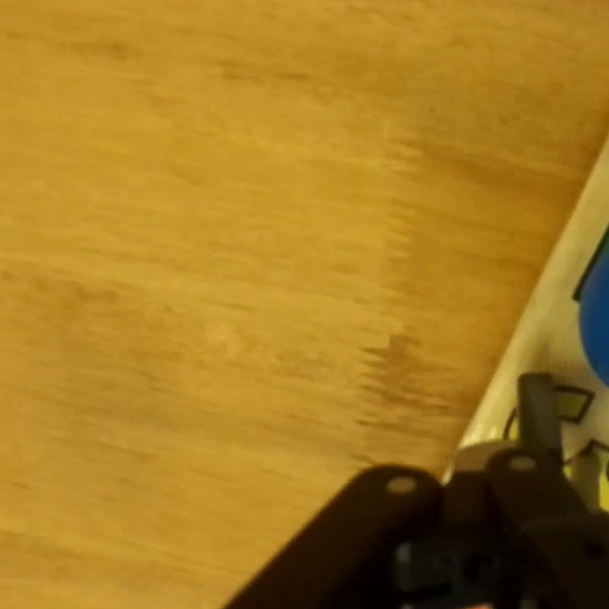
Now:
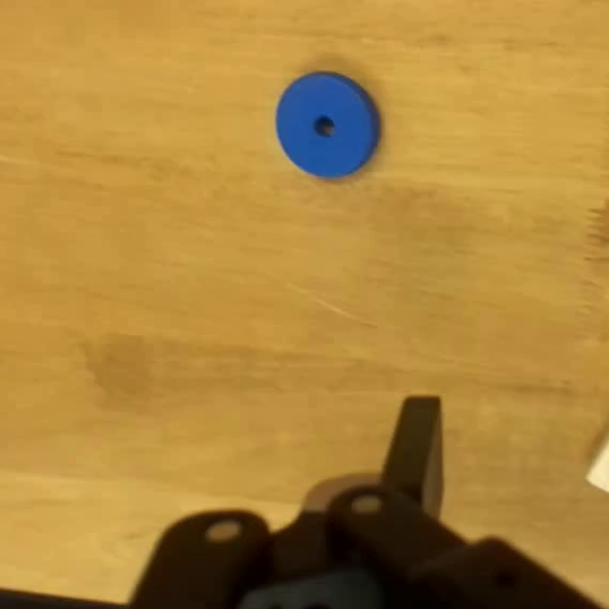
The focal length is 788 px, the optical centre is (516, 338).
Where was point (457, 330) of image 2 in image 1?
[158, 505]
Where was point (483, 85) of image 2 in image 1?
[190, 133]
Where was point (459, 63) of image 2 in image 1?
[148, 93]
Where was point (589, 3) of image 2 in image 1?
[363, 15]
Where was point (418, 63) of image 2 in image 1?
[80, 85]
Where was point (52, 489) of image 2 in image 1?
out of view
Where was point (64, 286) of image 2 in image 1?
out of view
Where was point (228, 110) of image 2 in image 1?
out of view
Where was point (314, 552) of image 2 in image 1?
on the gripper
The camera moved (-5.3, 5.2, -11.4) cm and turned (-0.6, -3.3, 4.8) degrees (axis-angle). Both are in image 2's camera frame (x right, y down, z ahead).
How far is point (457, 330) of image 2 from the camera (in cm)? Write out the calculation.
Match in image 1: (158, 505)
Lens distortion: small
Corrected for the turn = (158, 505) rotated by (0.6, 3.3, -4.8) degrees = (226, 519)
Shift in x = 226 - 457 = -231 px
Pixels from centre = 226 - 516 = -290 px
Depth = (focal length * move right - pixels from centre * move ahead) / shift = (788 * (-5.3) - (-290) * (-11.4)) / (-231) = (-4176.4 - 3306) / (-231) = -7482.4 / (-231) = 32.4 cm
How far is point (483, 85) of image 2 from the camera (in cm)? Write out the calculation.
Match in image 1: (190, 133)
Lens distortion: small
Corrected for the turn = (190, 133) rotated by (0.6, 3.3, -4.8) degrees = (225, 154)
Shift in x = 225 - 483 = -258 px
Pixels from centre = 225 - 516 = -291 px
Depth = (focal length * move right - pixels from centre * move ahead) / shift = (788 * (-5.3) - (-291) * (-11.4)) / (-258) = (-4176.4 - 3317.4) / (-258) = -7493.8 / (-258) = 29.0 cm
